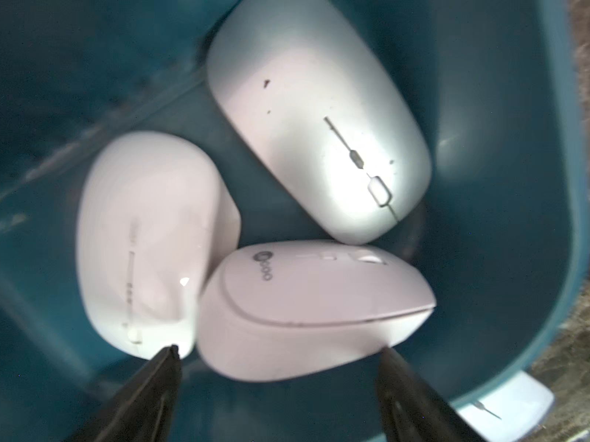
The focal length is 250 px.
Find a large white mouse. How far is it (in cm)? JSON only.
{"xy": [307, 95], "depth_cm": 9.4}
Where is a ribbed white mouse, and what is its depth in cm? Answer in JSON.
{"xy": [159, 215], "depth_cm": 9.7}
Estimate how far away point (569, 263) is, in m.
0.072
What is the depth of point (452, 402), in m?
0.086
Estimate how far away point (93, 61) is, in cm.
8.5
